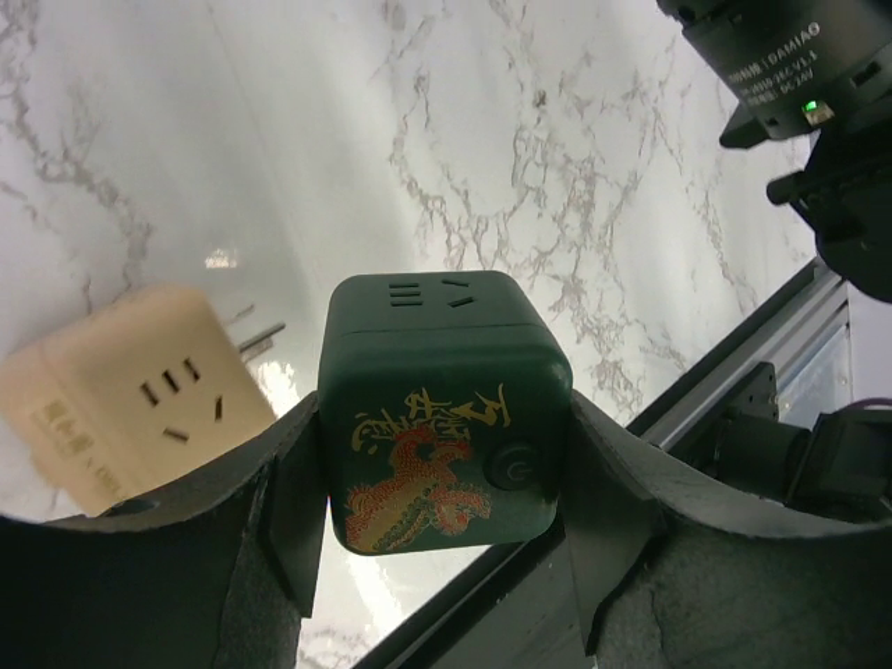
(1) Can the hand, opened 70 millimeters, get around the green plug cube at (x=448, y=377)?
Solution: yes
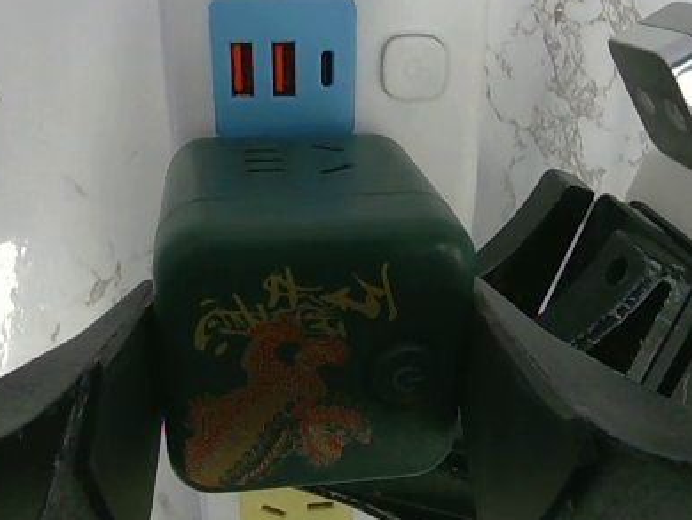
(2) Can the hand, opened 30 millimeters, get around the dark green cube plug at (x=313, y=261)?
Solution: no
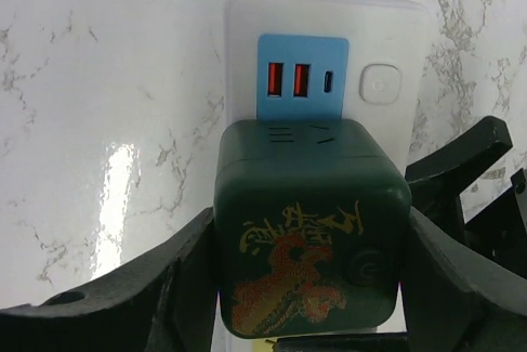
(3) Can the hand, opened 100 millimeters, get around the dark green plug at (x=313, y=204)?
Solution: yes
